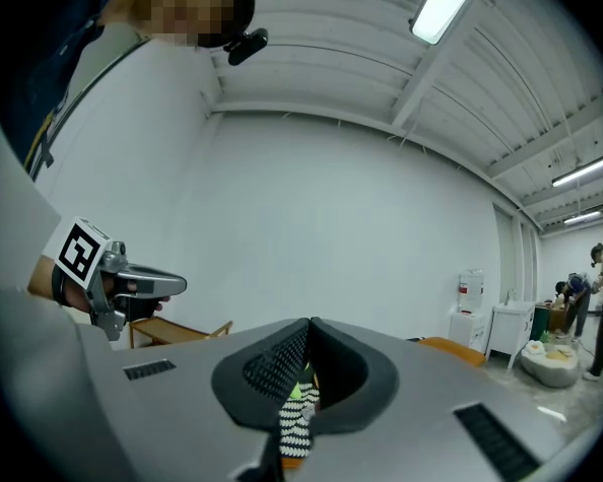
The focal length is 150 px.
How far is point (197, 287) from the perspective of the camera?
1.150 meters

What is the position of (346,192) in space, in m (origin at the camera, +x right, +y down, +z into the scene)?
(0.407, -0.443, 1.325)

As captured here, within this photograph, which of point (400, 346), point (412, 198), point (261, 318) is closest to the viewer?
point (400, 346)

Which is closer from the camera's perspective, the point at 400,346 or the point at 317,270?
the point at 400,346

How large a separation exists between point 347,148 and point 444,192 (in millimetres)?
1298

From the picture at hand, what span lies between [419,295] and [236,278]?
1643mm

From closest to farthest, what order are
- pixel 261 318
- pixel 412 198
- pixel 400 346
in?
pixel 400 346 < pixel 261 318 < pixel 412 198

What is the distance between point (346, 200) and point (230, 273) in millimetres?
1163

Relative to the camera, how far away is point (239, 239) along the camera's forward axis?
1.227 meters

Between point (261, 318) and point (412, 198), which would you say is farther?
point (412, 198)

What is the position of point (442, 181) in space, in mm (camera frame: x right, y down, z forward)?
(1743, -755, 1423)

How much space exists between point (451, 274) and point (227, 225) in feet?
7.459

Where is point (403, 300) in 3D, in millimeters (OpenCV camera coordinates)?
(905, 538, 1163)

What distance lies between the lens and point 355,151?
4.647 ft

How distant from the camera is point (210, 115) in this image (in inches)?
55.81

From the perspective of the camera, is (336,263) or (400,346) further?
(336,263)

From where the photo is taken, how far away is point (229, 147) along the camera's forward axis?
1.373 meters

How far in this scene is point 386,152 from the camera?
1.439 meters

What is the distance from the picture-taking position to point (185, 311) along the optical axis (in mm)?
1108

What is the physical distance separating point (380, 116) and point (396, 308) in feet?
6.459

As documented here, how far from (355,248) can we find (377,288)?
39.3cm

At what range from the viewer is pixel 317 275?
3.912 feet

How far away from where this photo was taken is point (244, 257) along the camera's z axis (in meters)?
1.206
